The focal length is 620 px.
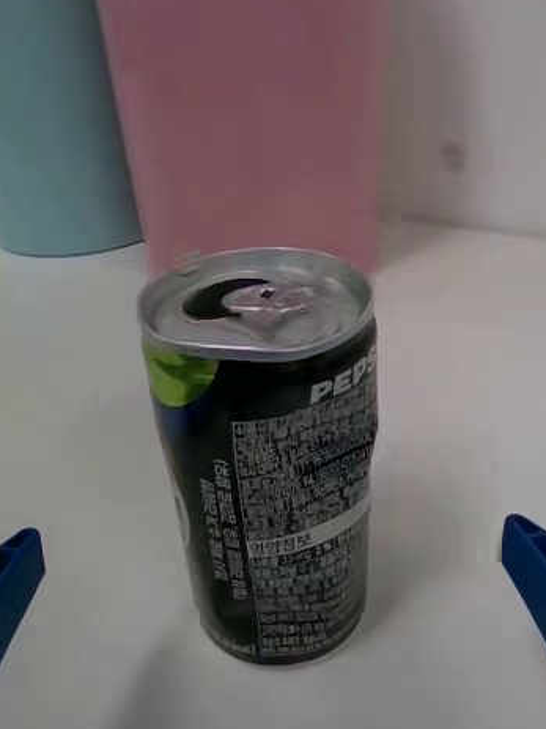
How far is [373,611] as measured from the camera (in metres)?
0.18

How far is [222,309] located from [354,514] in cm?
5.9

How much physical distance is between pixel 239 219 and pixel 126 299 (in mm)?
92

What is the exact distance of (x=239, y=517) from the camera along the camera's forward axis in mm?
138

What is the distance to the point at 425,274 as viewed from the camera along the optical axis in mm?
379

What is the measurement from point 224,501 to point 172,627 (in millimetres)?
70

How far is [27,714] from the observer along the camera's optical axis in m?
0.16

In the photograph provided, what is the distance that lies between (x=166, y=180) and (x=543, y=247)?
0.808 ft

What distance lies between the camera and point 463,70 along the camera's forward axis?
1.284 feet

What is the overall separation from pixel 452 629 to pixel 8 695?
126 millimetres

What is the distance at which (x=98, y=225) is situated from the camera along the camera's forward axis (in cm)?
43.0

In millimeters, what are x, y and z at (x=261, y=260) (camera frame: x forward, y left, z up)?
(154, 3, 26)

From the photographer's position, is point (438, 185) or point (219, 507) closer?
point (219, 507)

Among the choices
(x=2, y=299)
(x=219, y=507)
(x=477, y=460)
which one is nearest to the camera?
(x=219, y=507)

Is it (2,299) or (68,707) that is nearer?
(68,707)

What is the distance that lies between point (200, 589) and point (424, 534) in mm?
82

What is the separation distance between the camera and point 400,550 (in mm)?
203

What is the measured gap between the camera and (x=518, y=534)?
0.433ft

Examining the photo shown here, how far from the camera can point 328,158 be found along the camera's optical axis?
322 millimetres

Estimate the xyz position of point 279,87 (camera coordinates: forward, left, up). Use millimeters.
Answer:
(295, -3, 133)

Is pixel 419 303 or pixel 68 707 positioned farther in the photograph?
pixel 419 303

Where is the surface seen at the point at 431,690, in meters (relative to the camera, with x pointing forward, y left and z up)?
(0.163, -0.042, -0.086)

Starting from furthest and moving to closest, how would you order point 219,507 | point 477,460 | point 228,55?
point 228,55 → point 477,460 → point 219,507
